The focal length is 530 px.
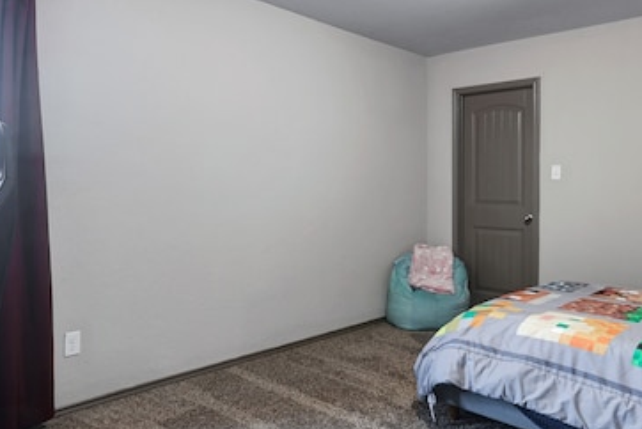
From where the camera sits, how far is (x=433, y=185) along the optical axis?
4935 mm

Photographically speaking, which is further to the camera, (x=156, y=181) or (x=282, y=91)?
(x=282, y=91)

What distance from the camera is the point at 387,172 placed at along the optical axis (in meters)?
4.59

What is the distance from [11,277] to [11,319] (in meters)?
0.19

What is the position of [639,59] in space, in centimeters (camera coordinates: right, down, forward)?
(235, -114, 366)

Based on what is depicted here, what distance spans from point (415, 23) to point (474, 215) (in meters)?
1.79

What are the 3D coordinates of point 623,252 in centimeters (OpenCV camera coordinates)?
(228, 28, 381)

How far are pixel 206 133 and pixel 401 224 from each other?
2.12 meters

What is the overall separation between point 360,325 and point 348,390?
1.37 metres

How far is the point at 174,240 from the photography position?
3.21 meters

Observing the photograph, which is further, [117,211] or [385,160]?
[385,160]

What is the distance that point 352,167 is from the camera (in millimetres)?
4276

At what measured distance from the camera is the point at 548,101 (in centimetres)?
412

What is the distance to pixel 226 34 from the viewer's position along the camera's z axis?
3386 mm

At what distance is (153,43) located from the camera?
10.0 ft

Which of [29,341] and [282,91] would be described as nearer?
[29,341]

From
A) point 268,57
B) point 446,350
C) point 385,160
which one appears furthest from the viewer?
point 385,160

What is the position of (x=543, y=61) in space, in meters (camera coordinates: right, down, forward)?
(1.83, -1.26, 4.14)

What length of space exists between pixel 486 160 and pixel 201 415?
3.14 meters

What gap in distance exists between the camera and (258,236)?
3.64 m

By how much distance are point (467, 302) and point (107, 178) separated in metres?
2.99

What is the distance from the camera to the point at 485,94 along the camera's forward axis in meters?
4.57

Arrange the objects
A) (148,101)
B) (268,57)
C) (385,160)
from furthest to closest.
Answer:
(385,160)
(268,57)
(148,101)
